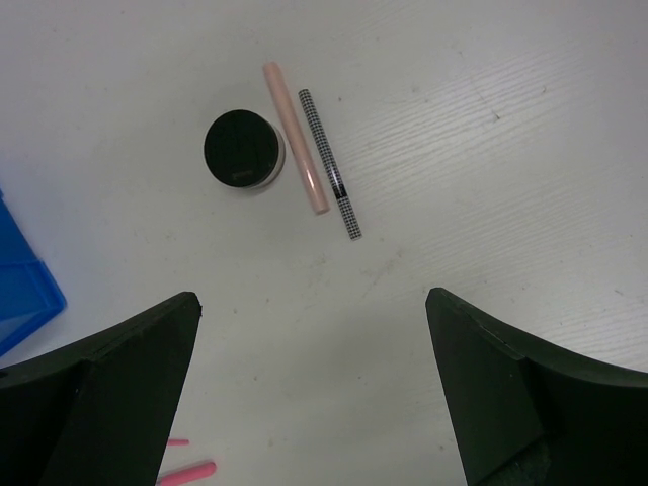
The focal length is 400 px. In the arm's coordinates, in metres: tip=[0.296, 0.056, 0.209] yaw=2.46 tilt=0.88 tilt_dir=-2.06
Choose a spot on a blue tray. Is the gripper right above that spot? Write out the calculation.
Blue tray: pixel (32, 299)
Where the gripper would land: (371, 265)
Offset right in the image ≈ -0.307 m
Offset up in the image ≈ -0.030 m
Image right, in the arm's axes = (cos(yaw), sin(yaw)) = (cos(2.46), sin(2.46)) = (-0.777, 0.630)
Image up, in the arm's axes = (-sin(yaw), cos(yaw)) = (-0.630, -0.777)
Move = offset right * image right + offset up * image up = -0.307 * (-0.777, 0.630) + (-0.030) * (-0.630, -0.777) = (0.257, -0.170) m
New position = tip + move = (0.296, 0.056) + (0.257, -0.170) = (0.553, -0.114) m
Distance to move = sqrt(0.257^2 + (-0.170)^2) = 0.308 m
Lined up (within 0.02 m)? 0.308 >= 0.02, so no
